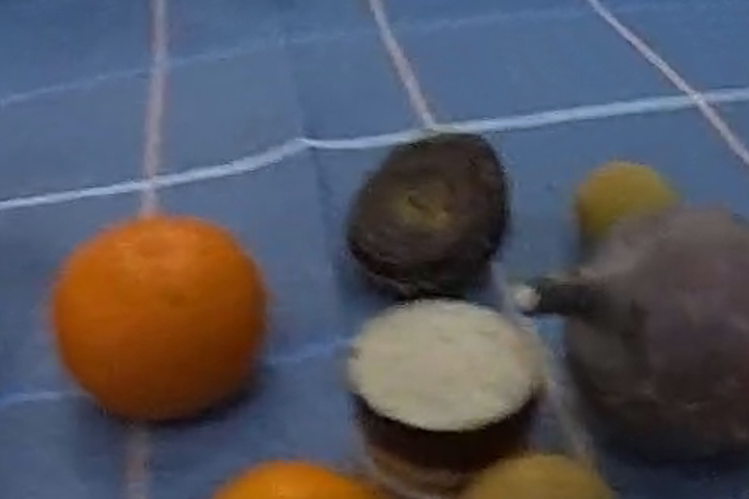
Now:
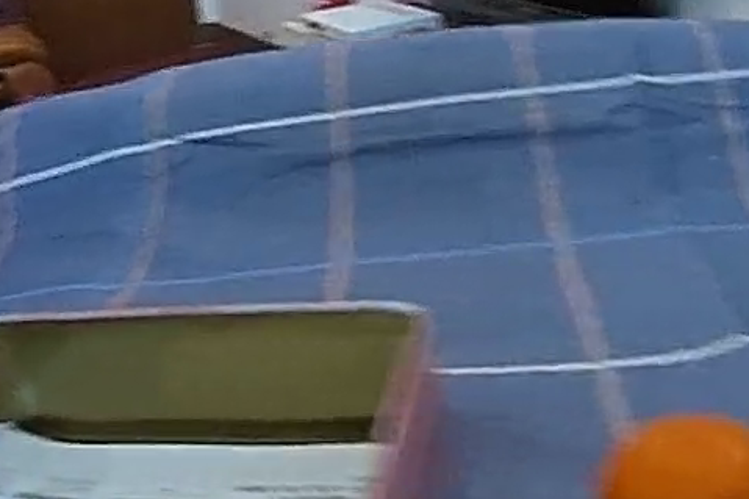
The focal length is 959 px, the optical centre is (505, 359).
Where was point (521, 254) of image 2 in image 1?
[118, 82]
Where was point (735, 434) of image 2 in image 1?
[198, 236]
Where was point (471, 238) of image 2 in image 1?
[73, 73]
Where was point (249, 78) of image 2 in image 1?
out of view
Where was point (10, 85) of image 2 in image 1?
out of view
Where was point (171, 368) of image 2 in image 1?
out of view
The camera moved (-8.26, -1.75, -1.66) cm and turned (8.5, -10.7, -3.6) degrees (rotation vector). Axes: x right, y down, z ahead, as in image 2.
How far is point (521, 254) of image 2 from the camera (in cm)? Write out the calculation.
In image 1: (118, 82)
Lens distortion: too large to triangulate
Estimated depth ≈ 37.6 cm
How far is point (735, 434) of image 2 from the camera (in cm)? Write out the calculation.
In image 1: (198, 236)
Lens distortion: too large to triangulate
Estimated depth ≈ 21.9 cm
